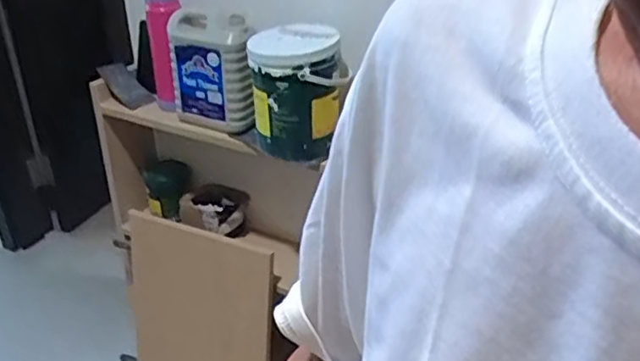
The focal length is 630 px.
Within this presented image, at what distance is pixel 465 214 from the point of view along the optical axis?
22.5cm

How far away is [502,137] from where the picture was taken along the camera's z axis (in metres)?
0.22

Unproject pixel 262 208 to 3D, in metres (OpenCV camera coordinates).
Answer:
(-0.136, 0.067, 1.479)

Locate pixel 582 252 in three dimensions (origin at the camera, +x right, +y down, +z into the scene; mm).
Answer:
(78, 21, 188)

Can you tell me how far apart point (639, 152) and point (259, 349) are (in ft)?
4.75

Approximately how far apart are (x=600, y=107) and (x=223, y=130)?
43.99 inches

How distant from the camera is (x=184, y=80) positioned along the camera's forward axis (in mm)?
1236

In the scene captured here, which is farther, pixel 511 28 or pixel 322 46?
pixel 322 46

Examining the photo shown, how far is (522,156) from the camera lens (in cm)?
20.7

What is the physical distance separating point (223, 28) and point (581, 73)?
3.448 feet

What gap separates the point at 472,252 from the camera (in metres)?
0.22

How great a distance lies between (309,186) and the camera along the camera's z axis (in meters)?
1.23

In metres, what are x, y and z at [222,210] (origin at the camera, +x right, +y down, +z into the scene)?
(-0.232, 0.071, 1.492)

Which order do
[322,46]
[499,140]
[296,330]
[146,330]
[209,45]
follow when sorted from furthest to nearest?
[146,330] → [209,45] → [322,46] → [296,330] → [499,140]

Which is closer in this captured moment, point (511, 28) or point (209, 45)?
point (511, 28)

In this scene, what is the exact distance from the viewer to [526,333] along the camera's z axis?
0.20 meters

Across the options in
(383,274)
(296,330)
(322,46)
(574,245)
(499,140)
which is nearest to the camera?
(574,245)

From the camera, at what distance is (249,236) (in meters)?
1.50

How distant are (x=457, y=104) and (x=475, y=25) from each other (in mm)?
34

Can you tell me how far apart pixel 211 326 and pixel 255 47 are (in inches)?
27.83

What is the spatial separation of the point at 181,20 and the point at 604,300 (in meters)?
1.13

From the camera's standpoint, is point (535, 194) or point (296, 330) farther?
point (296, 330)

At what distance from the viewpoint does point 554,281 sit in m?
0.20
